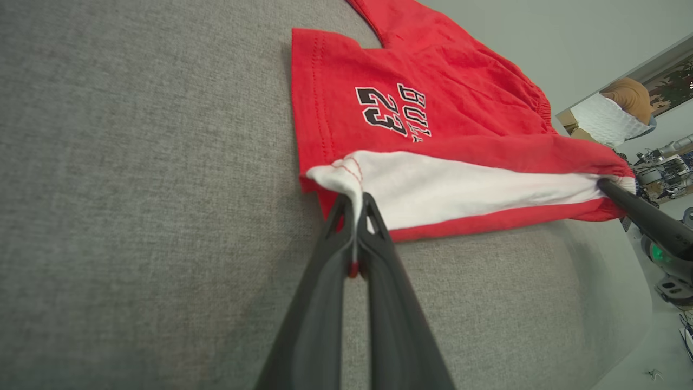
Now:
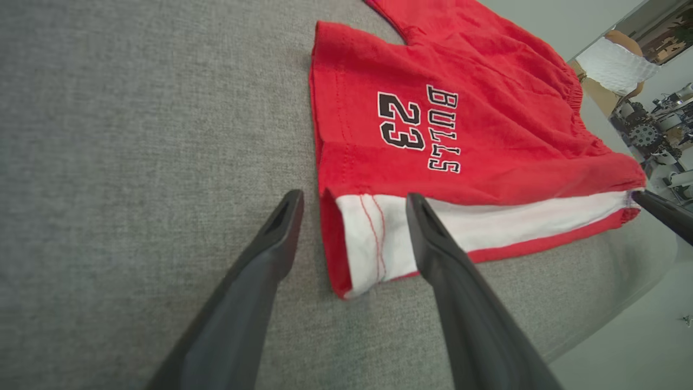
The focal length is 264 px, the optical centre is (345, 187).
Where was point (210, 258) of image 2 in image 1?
[200, 365]
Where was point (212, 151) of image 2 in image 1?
[213, 237]
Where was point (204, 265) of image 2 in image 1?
[192, 373]
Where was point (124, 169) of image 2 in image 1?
[115, 261]
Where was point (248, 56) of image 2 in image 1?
[263, 121]
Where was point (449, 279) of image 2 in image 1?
on the gripper
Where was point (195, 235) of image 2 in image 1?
[185, 339]
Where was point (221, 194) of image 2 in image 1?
[218, 288]
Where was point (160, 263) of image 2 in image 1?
[145, 373]
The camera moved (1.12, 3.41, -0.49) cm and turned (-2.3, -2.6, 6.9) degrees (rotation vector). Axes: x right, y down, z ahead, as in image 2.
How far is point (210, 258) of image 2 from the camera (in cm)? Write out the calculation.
Match in image 1: (200, 365)
Lens distortion: small
Without the rotation = (200, 365) rotated by (2.3, 2.6, -6.9) degrees = (239, 361)
Parallax in y = 361 − 258 = 103 px
Pixels from centre = 361 − 187 = 174 px
Depth = (focal length × move down − pixels from centre × move ahead) / parallax = (264 × 3.41 − 174 × (-0.49)) / 103 = (900.24 − (-85.26)) / 103 = 985.5 / 103 = 9.6 cm
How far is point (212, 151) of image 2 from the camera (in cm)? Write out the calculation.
Match in image 1: (213, 237)
Lens distortion: small
Without the rotation = (213, 237) rotated by (2.3, 2.6, -6.9) degrees = (235, 240)
Parallax in y = 240 − 151 = 89 px
Pixels from centre = 240 − 187 = 53 px
Depth = (focal length × move down − pixels from centre × move ahead) / parallax = (264 × 3.41 − 53 × (-0.49)) / 89 = (900.24 − (-25.97)) / 89 = 926.21 / 89 = 10.4 cm
